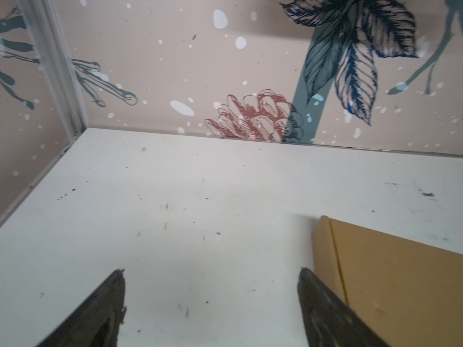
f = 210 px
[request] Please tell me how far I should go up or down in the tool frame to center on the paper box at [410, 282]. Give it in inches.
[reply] 5.2 down
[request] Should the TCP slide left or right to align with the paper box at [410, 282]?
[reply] right
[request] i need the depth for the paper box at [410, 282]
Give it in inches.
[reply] 9.1
